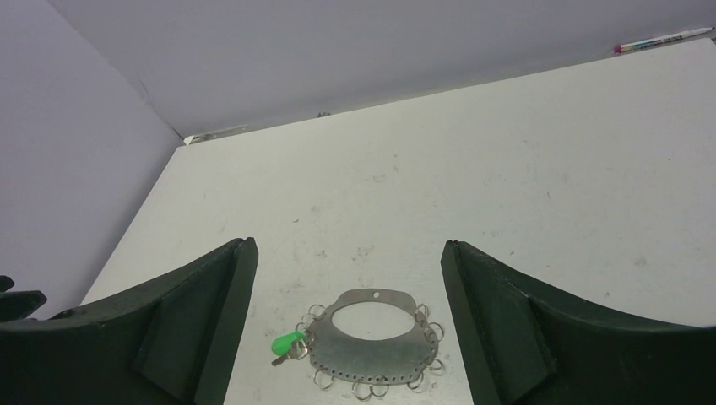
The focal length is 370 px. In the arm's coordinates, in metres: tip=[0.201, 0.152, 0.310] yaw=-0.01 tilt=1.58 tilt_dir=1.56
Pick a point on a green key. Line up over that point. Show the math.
Green key: at (282, 343)
Where the gripper would land: (461, 404)
Offset right in the picture ≈ -0.220 m
Offset up in the picture ≈ 0.088 m
Picture right, in the arm's axes = (cos(yaw), sin(yaw)) = (cos(-0.01), sin(-0.01)) = (1.000, -0.010)
Picture up, in the arm's axes = (-sin(yaw), cos(yaw)) = (0.010, 1.000)
Move = offset right × picture right + offset up × picture up = -0.220 × (1.000, -0.010) + 0.088 × (0.010, 1.000) = (-0.219, 0.090) m
Target = tip + move = (0.201, 0.152) + (-0.219, 0.090) = (-0.018, 0.242) m
Length of the move = √((-0.219)² + 0.090²) = 0.237 m
Lined up already (within 0.02 m)? 0.237 ≥ 0.02, so no
